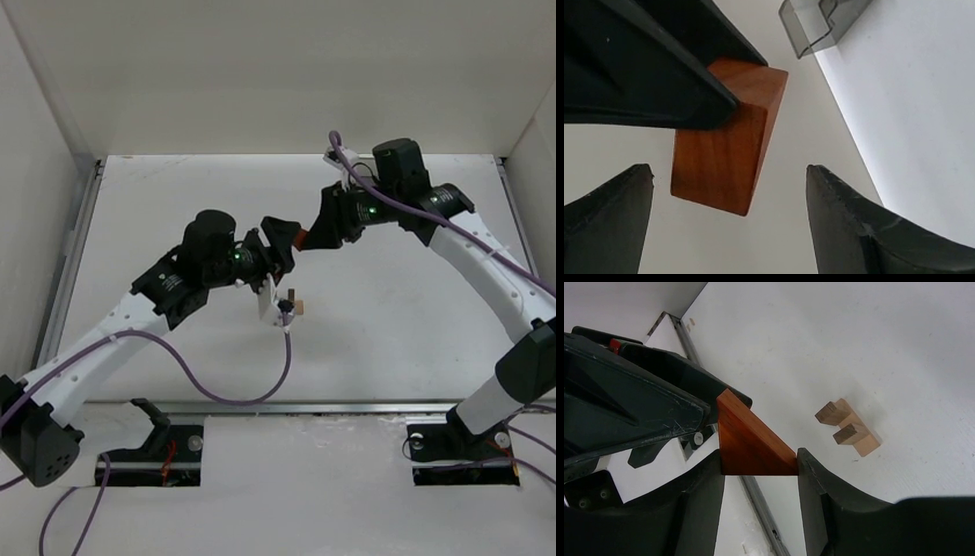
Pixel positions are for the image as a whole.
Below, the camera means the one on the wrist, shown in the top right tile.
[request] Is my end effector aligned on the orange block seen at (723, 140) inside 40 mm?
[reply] Yes
